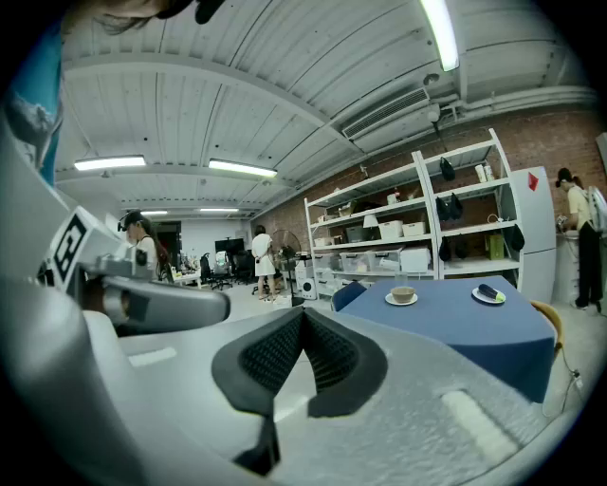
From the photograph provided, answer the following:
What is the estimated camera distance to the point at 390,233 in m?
1.65

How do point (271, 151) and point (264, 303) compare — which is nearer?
point (271, 151)

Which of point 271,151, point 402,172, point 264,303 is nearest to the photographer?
point 402,172

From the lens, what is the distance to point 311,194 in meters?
3.46

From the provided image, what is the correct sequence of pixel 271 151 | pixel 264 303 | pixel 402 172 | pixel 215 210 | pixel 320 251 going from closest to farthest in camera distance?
1. pixel 402 172
2. pixel 271 151
3. pixel 264 303
4. pixel 320 251
5. pixel 215 210

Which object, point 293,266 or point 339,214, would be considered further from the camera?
point 293,266

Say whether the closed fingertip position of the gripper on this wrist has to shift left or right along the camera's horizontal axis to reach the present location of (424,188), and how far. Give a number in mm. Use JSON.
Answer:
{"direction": "right", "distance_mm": 1340}

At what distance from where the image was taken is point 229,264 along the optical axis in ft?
14.80

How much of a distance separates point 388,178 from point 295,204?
2.66 metres

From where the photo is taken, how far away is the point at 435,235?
1222mm

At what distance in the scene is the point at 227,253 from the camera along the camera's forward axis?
504.3cm

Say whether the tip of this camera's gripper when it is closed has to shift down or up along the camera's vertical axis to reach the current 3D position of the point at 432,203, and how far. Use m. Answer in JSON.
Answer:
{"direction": "up", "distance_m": 0.424}

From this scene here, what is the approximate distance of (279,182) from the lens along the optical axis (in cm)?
345.9

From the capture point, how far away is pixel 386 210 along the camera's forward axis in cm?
166.3

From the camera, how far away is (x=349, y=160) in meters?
2.46

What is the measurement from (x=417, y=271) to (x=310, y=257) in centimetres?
231.0

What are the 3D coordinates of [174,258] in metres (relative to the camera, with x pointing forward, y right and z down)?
(4.293, -4.804, 0.777)

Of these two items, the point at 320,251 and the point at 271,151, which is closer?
the point at 271,151

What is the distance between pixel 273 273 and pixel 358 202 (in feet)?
7.05

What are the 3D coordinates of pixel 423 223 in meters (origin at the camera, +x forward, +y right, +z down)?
(1.380, 1.391, -0.166)

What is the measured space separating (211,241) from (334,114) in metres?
5.63

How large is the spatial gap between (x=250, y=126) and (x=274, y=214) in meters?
3.26

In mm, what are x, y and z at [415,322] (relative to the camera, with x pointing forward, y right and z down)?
(386, 395, 297)

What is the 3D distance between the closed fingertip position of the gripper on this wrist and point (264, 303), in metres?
3.02

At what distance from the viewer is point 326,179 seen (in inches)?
121.28

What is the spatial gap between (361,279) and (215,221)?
5.62m

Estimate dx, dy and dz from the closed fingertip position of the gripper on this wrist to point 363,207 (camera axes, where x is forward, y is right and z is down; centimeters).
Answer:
(177.8, 84.1, -47.6)
